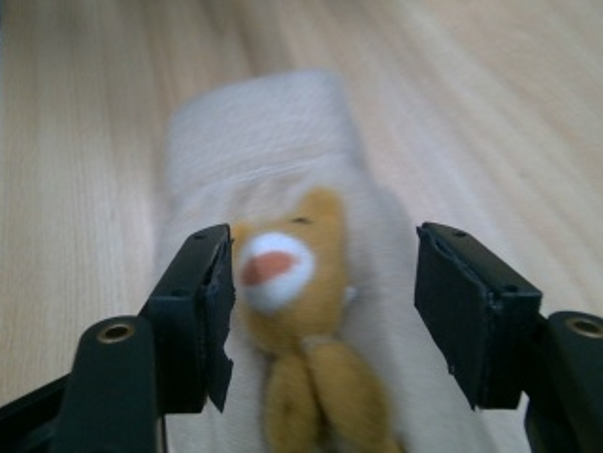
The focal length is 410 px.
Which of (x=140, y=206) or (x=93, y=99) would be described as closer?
(x=140, y=206)

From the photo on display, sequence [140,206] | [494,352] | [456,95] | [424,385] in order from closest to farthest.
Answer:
[494,352]
[424,385]
[140,206]
[456,95]

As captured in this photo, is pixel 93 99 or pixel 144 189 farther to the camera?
pixel 93 99

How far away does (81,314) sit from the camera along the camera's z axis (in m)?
0.162

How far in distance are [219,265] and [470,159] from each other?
0.480ft

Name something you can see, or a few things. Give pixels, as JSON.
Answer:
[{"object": "cream sock", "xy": [270, 142]}]

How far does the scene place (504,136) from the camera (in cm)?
19.5

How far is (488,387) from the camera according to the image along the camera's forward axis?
72 mm

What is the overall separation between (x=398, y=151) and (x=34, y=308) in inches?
6.73

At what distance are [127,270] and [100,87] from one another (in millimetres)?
107

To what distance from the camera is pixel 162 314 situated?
0.222 feet

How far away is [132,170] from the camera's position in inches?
7.52

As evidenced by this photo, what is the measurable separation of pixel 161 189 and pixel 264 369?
0.104m

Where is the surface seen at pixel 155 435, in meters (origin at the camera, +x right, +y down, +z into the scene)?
(-0.017, 0.024, 0.047)

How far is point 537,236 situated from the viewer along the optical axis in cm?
17.3

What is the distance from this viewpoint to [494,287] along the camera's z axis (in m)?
0.069

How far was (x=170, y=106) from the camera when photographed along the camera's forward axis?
20.7 cm

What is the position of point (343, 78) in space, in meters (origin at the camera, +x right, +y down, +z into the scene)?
(0.022, -0.077, 0.213)
